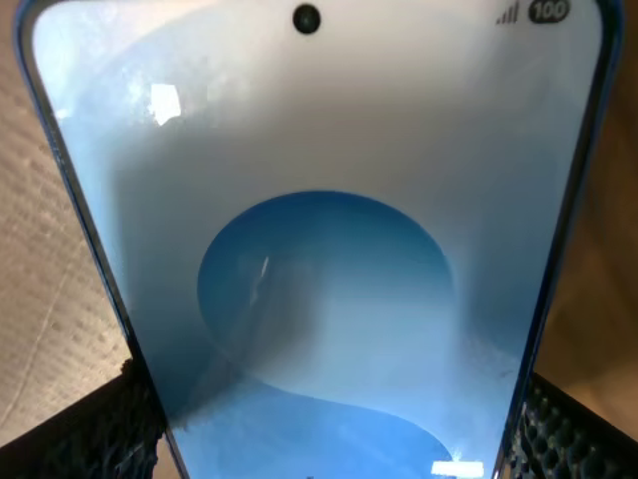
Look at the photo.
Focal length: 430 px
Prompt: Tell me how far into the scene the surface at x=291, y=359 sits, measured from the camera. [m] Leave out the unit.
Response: 0.076

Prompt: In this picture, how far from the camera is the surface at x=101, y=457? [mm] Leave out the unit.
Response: 82

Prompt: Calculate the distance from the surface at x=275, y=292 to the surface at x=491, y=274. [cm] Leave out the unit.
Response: 3.4

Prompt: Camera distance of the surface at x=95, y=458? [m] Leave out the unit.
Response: 0.081

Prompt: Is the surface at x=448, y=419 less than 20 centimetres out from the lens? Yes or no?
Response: yes

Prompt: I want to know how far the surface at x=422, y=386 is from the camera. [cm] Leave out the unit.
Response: 7.7

